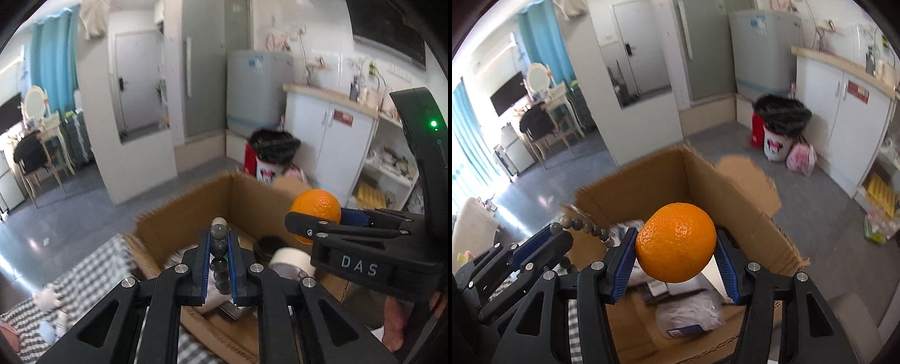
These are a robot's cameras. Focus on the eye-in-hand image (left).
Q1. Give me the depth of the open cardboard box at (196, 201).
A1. Depth: 11.9 inches.

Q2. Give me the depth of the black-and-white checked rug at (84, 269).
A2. Depth: 9.5 inches.

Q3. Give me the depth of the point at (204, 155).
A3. Depth: 64.0 inches.

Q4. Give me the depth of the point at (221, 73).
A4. Depth: 50.1 inches.

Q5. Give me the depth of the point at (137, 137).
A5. Depth: 42.5 inches.

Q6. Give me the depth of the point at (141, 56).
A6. Depth: 84.2 inches.

